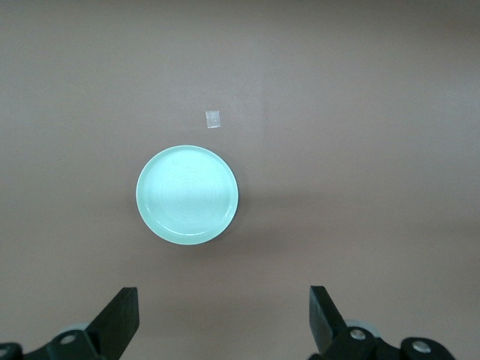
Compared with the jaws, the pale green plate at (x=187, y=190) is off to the left.
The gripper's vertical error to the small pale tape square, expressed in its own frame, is 5.9 inches up.
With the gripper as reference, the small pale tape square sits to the left.
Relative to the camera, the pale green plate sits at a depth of 21.4 inches.
